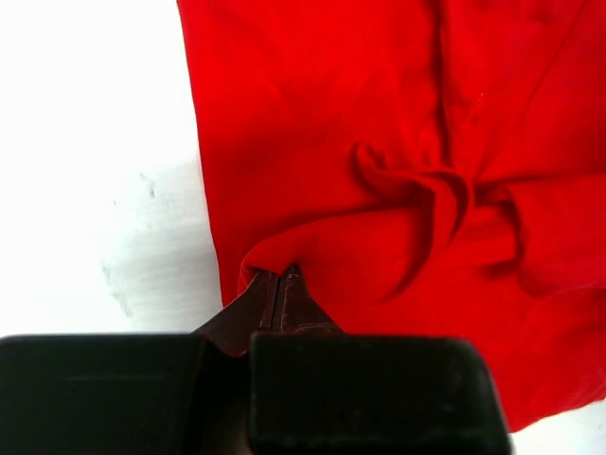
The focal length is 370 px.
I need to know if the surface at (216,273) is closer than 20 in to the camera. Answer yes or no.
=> Yes
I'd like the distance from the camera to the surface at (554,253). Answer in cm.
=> 18.2 cm
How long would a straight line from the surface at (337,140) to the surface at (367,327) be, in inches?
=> 3.8 in
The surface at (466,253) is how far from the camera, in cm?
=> 18.3 cm
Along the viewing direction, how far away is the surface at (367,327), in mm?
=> 195 mm
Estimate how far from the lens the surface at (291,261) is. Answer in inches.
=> 6.2 in
